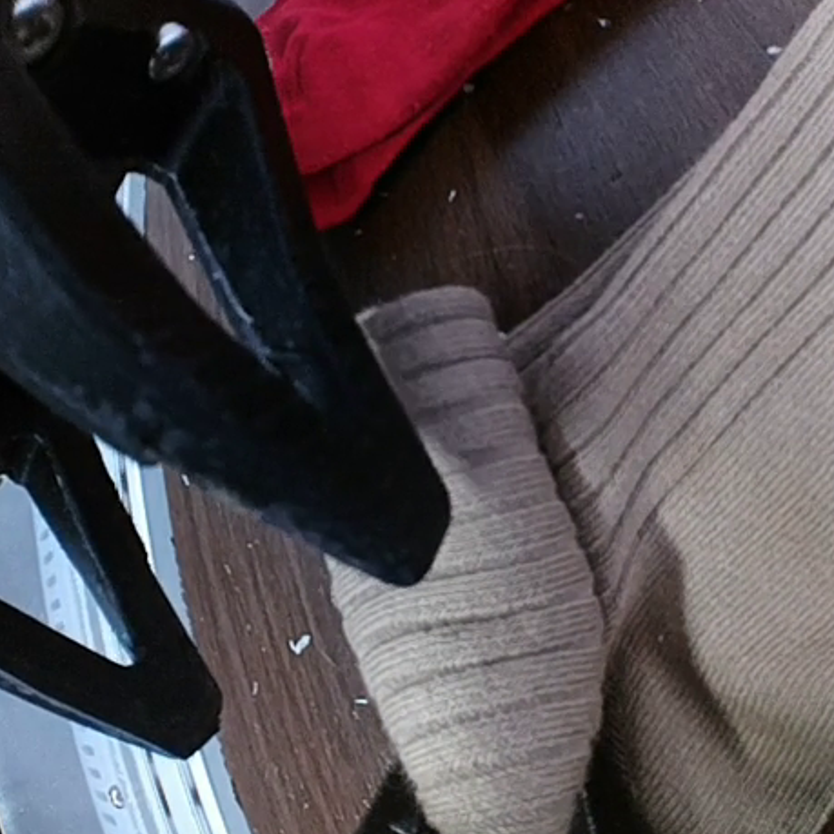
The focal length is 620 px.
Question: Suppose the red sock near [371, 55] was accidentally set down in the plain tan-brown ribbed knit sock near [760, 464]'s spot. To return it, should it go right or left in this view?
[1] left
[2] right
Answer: 1

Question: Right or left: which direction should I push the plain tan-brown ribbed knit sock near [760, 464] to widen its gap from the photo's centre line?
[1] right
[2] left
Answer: 1

